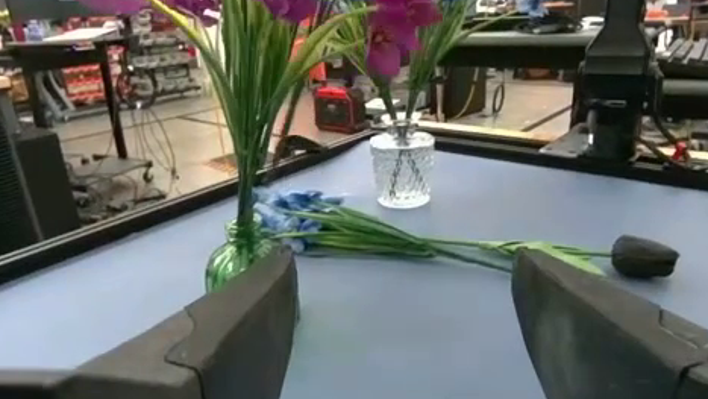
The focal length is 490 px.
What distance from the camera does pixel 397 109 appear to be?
1.830 feet

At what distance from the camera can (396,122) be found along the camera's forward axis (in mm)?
549

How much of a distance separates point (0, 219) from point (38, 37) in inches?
91.75

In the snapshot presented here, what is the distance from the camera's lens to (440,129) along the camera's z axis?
32.17 inches

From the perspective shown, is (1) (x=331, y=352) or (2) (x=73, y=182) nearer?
(1) (x=331, y=352)

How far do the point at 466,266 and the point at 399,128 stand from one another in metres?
0.188

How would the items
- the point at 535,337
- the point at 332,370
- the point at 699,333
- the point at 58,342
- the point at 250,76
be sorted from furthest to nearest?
the point at 58,342, the point at 332,370, the point at 250,76, the point at 535,337, the point at 699,333

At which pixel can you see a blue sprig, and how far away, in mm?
(326, 222), 471 mm

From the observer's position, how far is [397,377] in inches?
12.02

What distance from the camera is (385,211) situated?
0.551 meters

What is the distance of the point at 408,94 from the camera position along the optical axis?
545 mm

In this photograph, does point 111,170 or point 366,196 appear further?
point 111,170

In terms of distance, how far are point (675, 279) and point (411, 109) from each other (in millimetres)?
299

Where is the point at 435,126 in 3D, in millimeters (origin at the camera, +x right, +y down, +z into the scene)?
(141, -126, 841)

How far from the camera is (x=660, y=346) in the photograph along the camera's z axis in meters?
0.063

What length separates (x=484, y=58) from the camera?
1035 mm

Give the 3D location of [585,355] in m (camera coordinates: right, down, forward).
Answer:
(0.037, 0.025, 0.078)

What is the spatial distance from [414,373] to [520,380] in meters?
0.064
